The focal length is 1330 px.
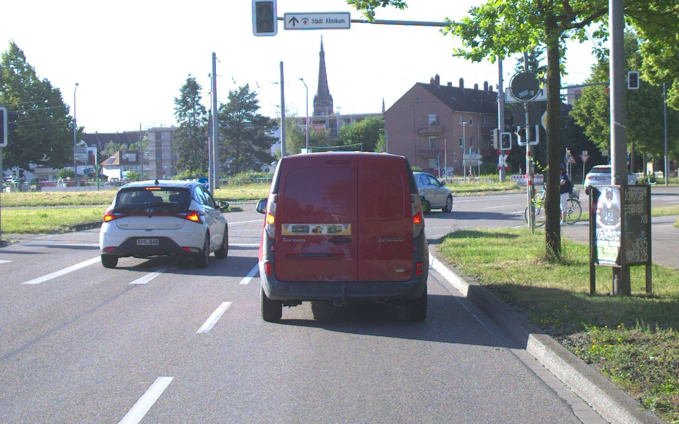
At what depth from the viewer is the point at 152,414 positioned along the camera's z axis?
8720 millimetres

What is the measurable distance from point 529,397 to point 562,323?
2948mm

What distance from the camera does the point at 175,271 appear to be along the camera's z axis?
21140 millimetres

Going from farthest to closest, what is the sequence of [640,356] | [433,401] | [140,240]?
[140,240], [640,356], [433,401]

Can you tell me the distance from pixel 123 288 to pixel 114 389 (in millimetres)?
8535

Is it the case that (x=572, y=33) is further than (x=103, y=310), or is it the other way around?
(x=572, y=33)

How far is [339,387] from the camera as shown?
32.1 ft

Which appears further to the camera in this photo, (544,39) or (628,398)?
(544,39)

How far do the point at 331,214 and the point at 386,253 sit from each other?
0.65 metres

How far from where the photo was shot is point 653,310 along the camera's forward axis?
516 inches

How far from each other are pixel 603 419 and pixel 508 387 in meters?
1.32

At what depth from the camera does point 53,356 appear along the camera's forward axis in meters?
11.3

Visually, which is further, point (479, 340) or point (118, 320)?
point (118, 320)

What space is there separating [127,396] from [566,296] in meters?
6.92

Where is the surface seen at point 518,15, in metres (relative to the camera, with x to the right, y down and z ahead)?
(2.50, -2.72, 18.50)

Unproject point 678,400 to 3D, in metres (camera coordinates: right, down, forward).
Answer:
(2.12, 1.17, 8.30)

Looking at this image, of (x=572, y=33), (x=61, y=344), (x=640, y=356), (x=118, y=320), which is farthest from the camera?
(x=572, y=33)

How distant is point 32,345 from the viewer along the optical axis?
12.0 meters

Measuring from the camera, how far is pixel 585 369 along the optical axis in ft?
32.0

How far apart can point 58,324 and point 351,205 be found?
333 cm

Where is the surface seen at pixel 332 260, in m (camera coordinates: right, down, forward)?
(-0.06, 0.48, 13.06)

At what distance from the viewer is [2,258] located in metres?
24.0

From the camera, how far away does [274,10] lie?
3455 centimetres
